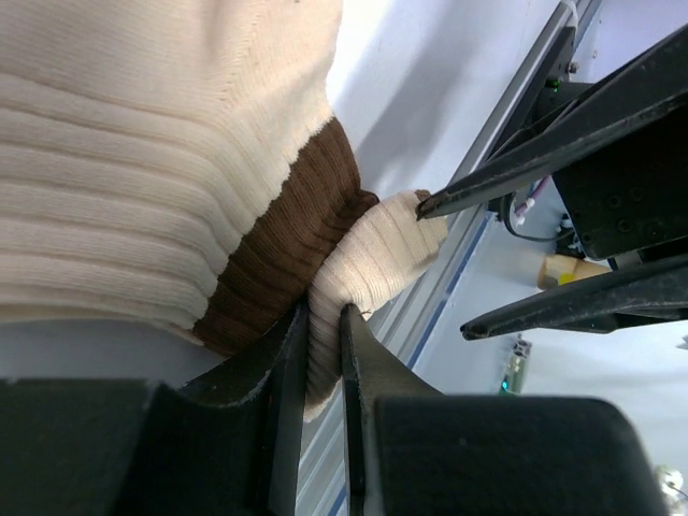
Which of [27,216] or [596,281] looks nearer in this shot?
[27,216]

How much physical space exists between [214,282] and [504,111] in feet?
0.902

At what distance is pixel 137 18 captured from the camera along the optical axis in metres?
0.078

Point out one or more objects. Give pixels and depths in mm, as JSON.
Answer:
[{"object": "socks", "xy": [141, 161], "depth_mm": 84}]

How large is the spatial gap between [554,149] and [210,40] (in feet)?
0.314

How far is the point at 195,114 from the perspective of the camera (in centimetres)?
8.9

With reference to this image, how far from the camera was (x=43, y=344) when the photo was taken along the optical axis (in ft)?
0.283

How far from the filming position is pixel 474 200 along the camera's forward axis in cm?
13.2

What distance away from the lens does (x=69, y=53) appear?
73 mm

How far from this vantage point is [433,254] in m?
0.153

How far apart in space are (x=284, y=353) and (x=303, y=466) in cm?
12.5

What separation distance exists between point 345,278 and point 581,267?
0.703 meters

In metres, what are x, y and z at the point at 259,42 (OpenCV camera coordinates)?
(-0.019, -0.051, 0.098)

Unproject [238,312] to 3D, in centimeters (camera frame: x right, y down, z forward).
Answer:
(-3.0, 1.5, 11.9)

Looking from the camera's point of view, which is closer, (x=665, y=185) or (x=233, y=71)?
(x=233, y=71)

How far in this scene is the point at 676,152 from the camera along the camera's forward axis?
13.9 centimetres

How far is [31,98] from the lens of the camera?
0.070 metres

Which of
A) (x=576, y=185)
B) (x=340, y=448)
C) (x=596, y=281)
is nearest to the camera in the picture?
(x=596, y=281)
